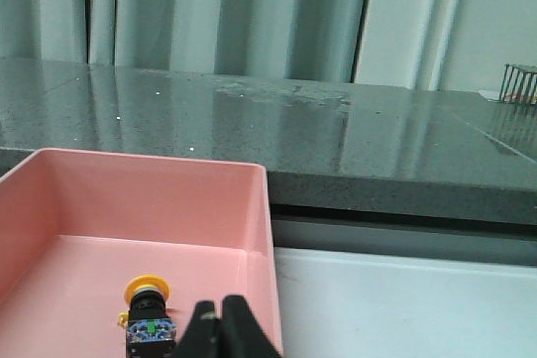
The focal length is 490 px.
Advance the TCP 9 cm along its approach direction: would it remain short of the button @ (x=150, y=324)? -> yes
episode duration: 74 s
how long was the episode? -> 74 s
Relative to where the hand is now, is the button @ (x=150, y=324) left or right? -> left
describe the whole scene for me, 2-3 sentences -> An open pink bin sits on a white surface, holding a small device with a round yellow top and a bit of exposed circuit board. Dark gripper fingers poke in at the bottom edge. Behind it is a glossy dark stone ledge with pale curtains along the back.
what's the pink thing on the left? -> It's an open, straight-sided plastic bin or tray.
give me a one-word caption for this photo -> Countertop
